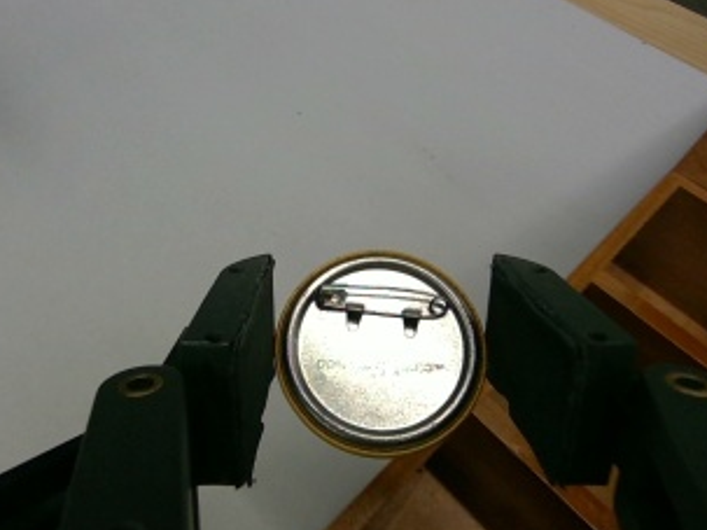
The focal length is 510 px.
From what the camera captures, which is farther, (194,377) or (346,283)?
(346,283)

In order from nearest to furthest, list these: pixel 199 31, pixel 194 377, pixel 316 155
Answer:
1. pixel 194 377
2. pixel 316 155
3. pixel 199 31

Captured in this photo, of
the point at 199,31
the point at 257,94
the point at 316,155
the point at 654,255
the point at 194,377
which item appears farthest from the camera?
the point at 199,31

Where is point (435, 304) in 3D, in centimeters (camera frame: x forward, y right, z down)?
(9.3, 1.5, 0.7)

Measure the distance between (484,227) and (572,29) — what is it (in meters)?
0.18

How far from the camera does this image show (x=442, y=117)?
28.0 centimetres

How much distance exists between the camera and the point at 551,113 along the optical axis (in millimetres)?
287

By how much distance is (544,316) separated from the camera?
0.08 metres

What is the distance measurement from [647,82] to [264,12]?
240 millimetres

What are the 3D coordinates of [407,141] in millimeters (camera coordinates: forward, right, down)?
(270, 28, -66)

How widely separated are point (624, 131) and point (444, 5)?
0.471 feet

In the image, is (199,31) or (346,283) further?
(199,31)

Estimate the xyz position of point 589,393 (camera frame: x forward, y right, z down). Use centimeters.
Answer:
(6.8, 3.1, 1.7)

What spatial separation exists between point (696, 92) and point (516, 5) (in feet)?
0.41

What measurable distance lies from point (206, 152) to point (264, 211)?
4.9cm

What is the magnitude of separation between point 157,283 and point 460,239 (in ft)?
0.45

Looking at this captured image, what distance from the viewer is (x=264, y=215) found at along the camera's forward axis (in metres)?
0.24

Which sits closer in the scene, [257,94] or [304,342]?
[304,342]

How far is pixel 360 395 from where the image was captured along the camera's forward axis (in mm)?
87

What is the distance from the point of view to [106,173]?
0.25m

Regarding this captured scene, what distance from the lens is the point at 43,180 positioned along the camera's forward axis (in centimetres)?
24.3

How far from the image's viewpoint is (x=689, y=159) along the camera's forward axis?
0.21 m

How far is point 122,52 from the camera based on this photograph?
297mm
